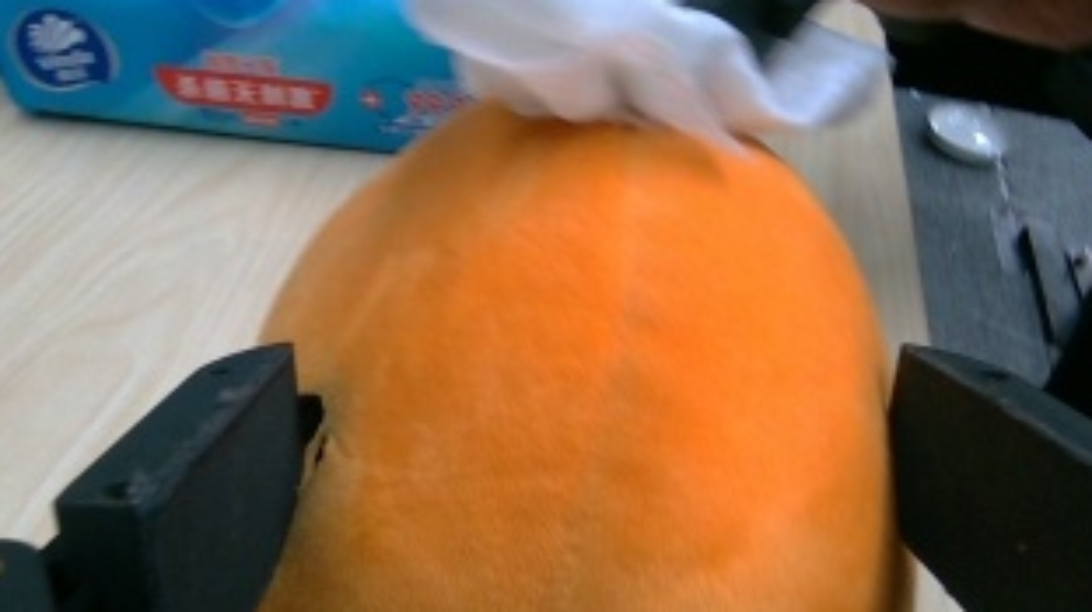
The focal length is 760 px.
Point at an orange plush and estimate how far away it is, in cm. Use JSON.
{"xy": [593, 568], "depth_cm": 7.6}
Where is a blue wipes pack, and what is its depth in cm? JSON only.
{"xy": [187, 22], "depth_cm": 24.9}
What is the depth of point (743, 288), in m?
0.100
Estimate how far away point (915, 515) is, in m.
0.092
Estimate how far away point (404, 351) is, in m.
0.094
